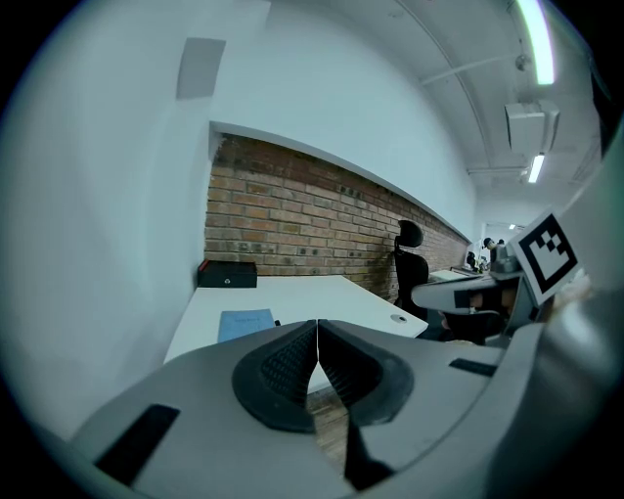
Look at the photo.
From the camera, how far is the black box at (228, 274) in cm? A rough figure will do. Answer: 55 centimetres.
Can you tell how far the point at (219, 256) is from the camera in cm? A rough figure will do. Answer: 65 centimetres.
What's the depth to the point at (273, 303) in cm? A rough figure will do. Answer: 52 centimetres.
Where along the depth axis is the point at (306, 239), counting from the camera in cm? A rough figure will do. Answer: 84 centimetres.
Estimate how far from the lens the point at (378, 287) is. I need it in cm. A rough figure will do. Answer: 123 centimetres.
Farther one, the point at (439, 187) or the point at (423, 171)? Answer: The point at (439, 187).
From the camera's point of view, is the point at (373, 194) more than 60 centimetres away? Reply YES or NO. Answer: YES.
